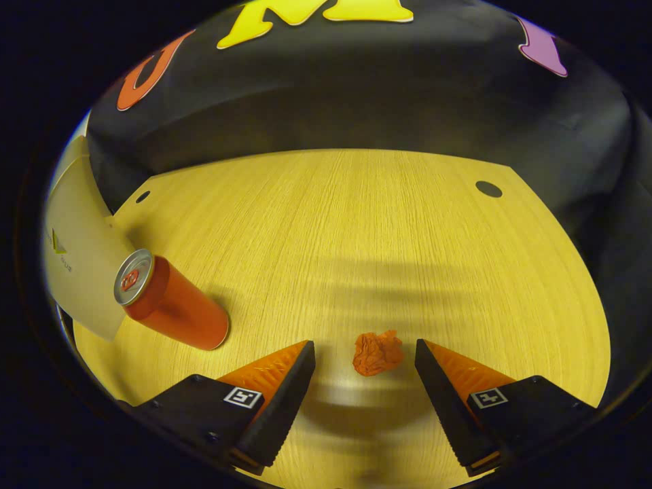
Distance of point x=274, y=123 relative to point x=212, y=232 in centimeters? Roughly is fine. Leave out the unit.

29

Distance of point x=456, y=275 relative to point x=284, y=360 in centimeters? Roughly is fine. Leave out the unit.

19

Distance of point x=320, y=216 relative to point x=315, y=274 in centimeters? Roughly is fine. Leave out the unit.

10

